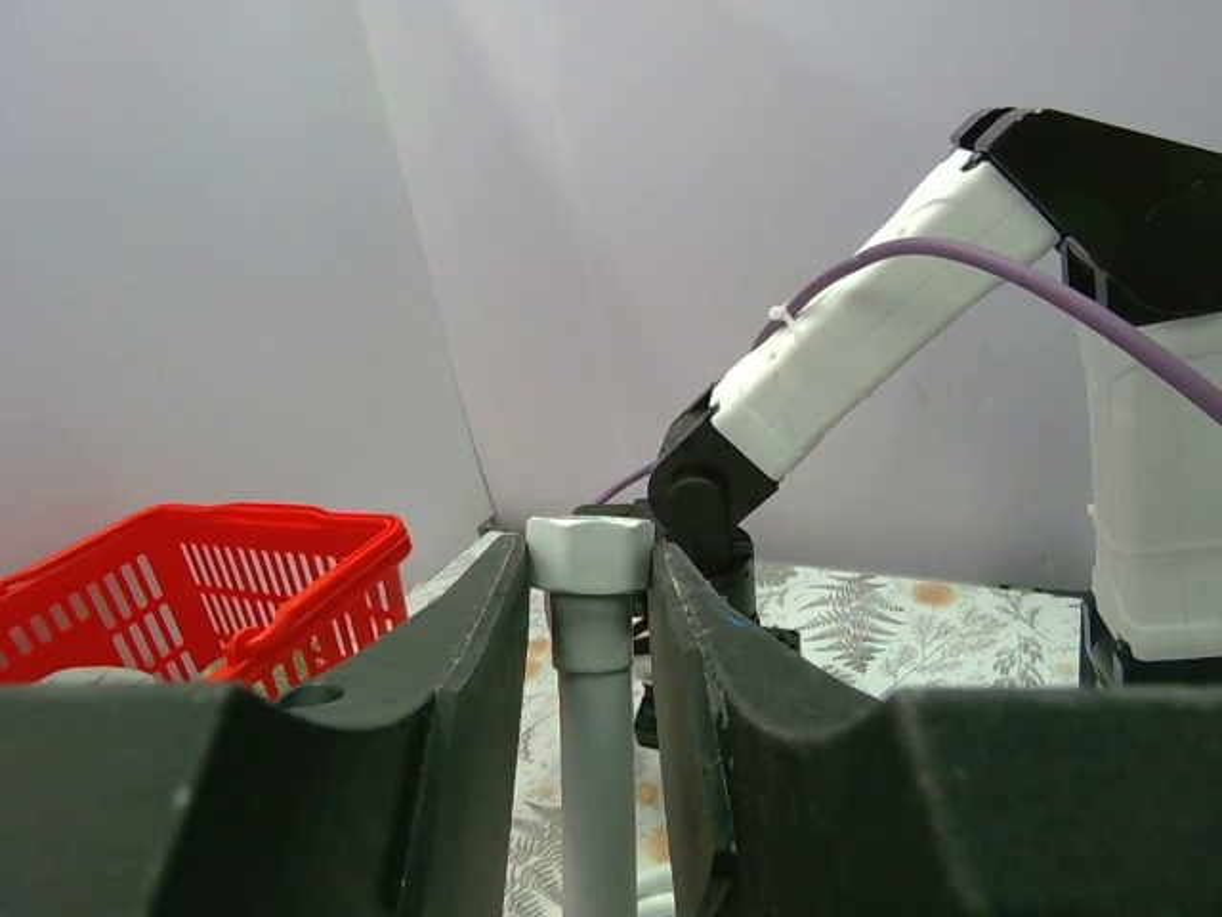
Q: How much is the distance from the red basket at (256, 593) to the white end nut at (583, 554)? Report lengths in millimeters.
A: 589
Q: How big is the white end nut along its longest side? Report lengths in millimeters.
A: 22
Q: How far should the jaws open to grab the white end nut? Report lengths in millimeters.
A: 14
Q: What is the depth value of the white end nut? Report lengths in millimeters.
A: 131
